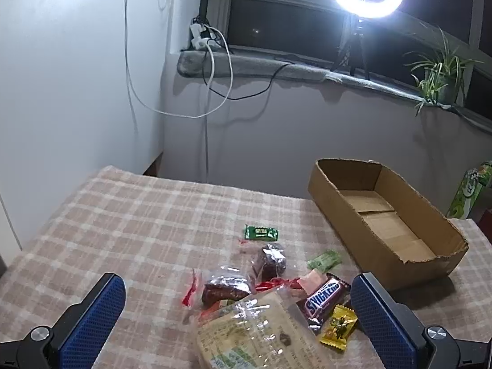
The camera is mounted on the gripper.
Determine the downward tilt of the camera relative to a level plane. 29°
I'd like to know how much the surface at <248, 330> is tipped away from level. 16°
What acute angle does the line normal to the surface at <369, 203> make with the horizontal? 88°
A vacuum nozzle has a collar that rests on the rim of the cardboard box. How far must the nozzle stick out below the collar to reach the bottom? 0.059 meters
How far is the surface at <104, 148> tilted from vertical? 1°
